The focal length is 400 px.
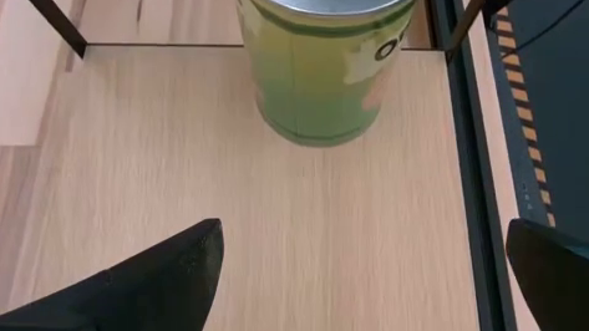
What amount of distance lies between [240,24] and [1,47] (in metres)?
0.224

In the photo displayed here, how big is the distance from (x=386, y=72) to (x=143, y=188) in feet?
0.409

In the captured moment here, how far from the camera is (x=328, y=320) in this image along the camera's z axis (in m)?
0.175

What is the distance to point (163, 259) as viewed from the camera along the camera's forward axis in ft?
0.265

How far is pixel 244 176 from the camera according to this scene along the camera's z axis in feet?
0.652

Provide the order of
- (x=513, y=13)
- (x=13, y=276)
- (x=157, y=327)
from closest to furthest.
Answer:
(x=157, y=327) < (x=13, y=276) < (x=513, y=13)

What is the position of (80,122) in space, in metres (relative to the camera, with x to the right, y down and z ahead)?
(-0.106, -0.022, 0.213)

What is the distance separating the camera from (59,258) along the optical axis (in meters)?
0.191

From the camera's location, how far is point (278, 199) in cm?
19.4

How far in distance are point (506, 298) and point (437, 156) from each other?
0.079 meters

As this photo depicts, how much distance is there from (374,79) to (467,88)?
0.110 meters

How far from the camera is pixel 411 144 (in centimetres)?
20.0

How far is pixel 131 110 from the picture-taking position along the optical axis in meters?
0.213

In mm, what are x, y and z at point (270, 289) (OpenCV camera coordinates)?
(-10, 55, 181)

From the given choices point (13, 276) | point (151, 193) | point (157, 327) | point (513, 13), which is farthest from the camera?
point (513, 13)

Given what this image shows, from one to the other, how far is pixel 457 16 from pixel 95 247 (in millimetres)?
244

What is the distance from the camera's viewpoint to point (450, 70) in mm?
217

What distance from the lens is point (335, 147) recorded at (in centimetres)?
20.1

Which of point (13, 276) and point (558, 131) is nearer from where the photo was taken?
point (13, 276)

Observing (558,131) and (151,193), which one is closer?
(151,193)

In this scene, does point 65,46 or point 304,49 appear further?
point 65,46

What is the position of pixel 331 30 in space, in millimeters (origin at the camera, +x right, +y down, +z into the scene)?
(11, -40, 118)

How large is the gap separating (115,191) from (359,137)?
0.394 feet
